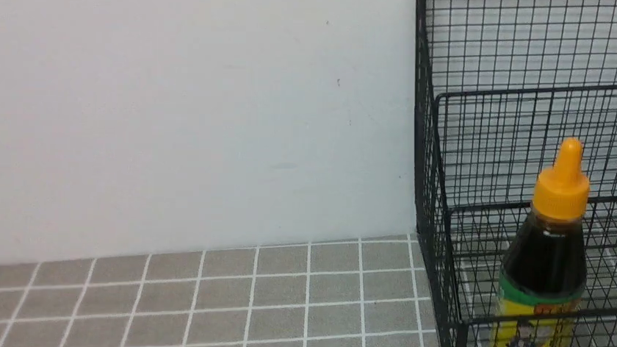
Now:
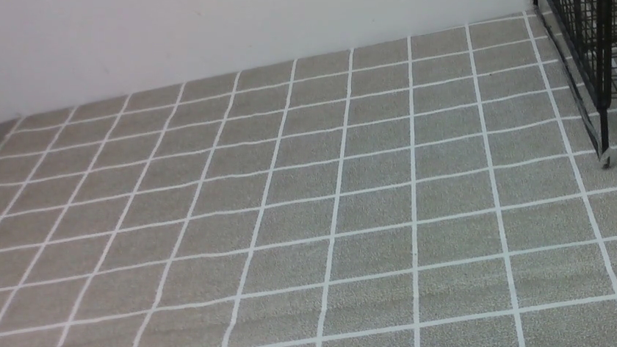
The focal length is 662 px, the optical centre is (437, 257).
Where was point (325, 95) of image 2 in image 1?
[229, 300]
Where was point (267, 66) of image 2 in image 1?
[177, 251]
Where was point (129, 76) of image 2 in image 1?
[42, 248]
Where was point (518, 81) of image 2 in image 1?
[397, 316]
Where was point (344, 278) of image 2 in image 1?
out of view
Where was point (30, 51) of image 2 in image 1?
out of view
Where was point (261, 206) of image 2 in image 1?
out of view
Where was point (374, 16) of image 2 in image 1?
[282, 226]
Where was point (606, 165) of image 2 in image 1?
out of view
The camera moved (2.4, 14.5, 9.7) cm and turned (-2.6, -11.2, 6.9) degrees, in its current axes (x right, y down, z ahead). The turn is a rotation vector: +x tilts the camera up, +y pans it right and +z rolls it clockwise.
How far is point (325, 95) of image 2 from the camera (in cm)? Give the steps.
Same point in image 1: (229, 300)
Lens distortion: small
Without the rotation = (229, 300) rotated by (2.6, 11.2, -6.9) degrees = (369, 285)
Parallax in y = 285 - 95 = 190 px
Pixels from centre = 285 - 257 = 28 px
Depth = (focal length · move down - pixels from centre · move ahead) / parallax = (662 · 14.5 - 28 · 9.7) / 190 = (9599 - 271.6) / 190 = 9327.4 / 190 = 49.1 cm
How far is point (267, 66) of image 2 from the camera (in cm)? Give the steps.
Same point in image 1: (177, 251)
Lens distortion: small
Without the rotation = (177, 251) rotated by (2.6, 11.2, -6.9) degrees = (316, 244)
Parallax in y = 244 - 66 = 178 px
Pixels from centre = 244 - 257 = -13 px
Depth = (focal length · move down - pixels from centre · move ahead) / parallax = (662 · 14.5 - (-13) · 9.7) / 178 = (9599 - (-126.1)) / 178 = 9725.1 / 178 = 54.6 cm
